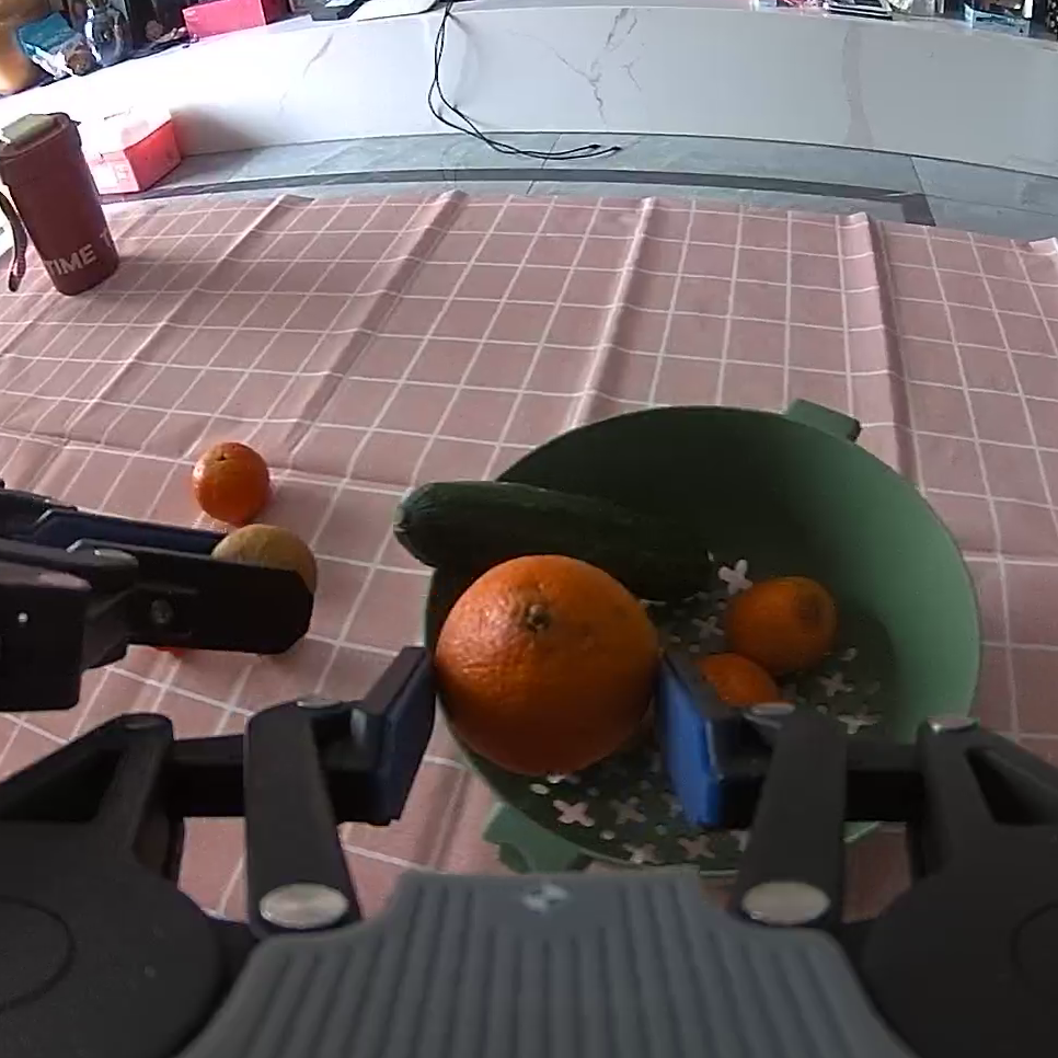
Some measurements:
Let me know the depth of the big dimpled orange. Report lengths in cm.
12.7 centimeters.

width check, the big dimpled orange vs 2 centimeters: is it wider
Yes.

